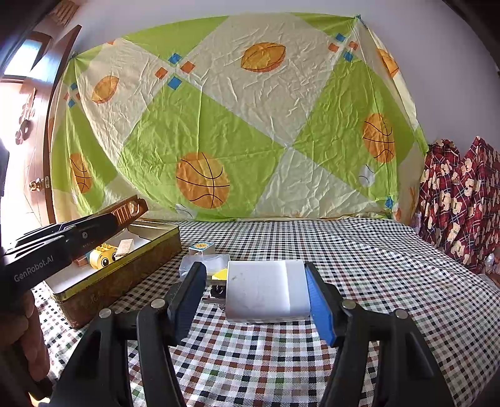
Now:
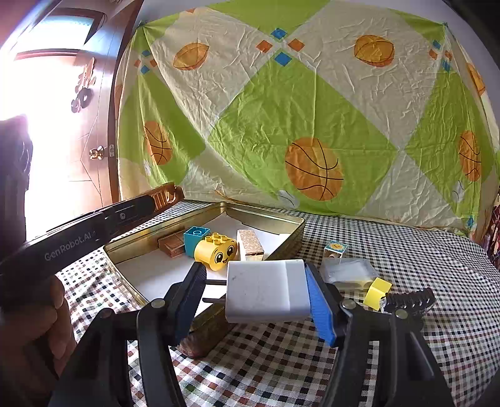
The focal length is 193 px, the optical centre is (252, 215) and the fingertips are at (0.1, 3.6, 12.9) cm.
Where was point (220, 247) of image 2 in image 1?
[104, 253]
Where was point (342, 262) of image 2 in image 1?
[204, 258]
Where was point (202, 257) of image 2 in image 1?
[93, 262]
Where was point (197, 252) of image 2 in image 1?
[91, 259]
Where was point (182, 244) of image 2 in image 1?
[86, 256]
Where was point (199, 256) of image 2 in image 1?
[92, 262]
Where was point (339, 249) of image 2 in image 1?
[202, 247]
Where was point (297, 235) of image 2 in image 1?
[166, 240]
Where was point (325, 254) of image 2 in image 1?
[190, 253]
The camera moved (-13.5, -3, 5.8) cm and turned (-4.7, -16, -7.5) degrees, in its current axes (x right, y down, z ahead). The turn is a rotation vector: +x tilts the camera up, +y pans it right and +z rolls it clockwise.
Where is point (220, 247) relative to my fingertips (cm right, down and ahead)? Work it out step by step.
Same point in image 1: (104, 253)
Lens distortion: too large to triangulate
Estimated depth ≈ 25.7 cm
Right of the camera = (x − centre x) × depth / focal length = (220 − 252) × 25.7 / 193 = -4.3 cm
Down from the camera = (y − centre y) × depth / focal length = (247 − 215) × 25.7 / 193 = 4.3 cm
From the fingertips = (right, down, depth) − fingertips = (-4.3, 4.3, 25.7) − (0.1, 3.6, 12.9) = (-4.4, 0.7, 12.8) cm
Between the fingers? no
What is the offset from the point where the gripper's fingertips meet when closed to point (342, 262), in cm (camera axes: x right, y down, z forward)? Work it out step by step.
Same point in image 1: (204, 258)
Lens distortion: too large to triangulate
Estimated depth ≈ 25.0 cm
Right of the camera ≈ 13.1 cm
Down from the camera ≈ 6.7 cm
From the fingertips = (right, down, depth) − fingertips = (13.1, 6.7, 25.0) − (0.1, 3.6, 12.9) = (13.0, 3.1, 12.1) cm
Between the fingers? no
